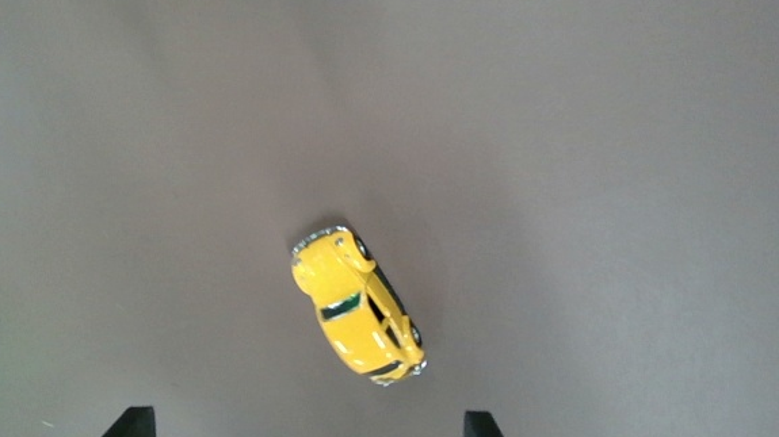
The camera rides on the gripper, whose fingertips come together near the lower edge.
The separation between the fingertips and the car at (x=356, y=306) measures 6 in.
